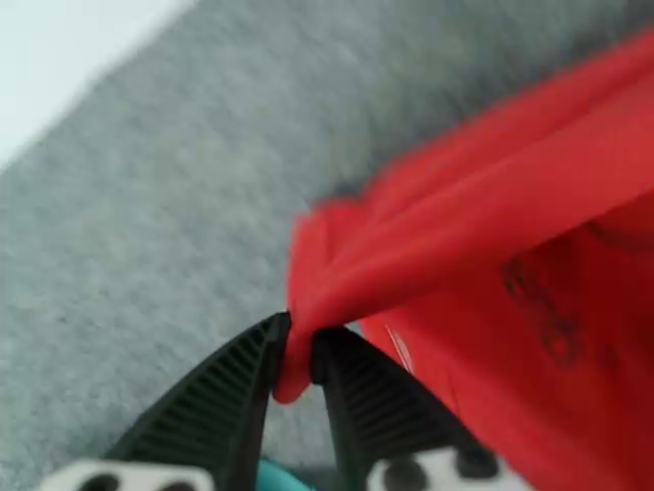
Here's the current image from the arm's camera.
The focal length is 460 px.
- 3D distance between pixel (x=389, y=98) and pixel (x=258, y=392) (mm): 175
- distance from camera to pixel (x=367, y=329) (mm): 212
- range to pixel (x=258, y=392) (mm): 102
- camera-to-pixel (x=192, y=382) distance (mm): 99
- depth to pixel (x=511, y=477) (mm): 71
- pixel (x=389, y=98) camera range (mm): 233
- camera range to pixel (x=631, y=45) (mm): 195
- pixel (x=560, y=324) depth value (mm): 189
